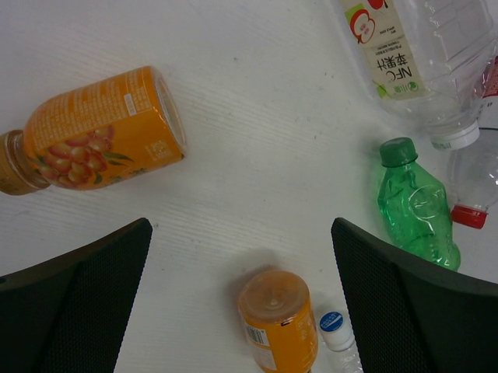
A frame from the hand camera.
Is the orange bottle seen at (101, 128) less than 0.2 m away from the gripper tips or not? Yes.
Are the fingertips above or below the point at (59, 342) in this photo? Above.
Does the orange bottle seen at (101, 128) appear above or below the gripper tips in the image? Above.
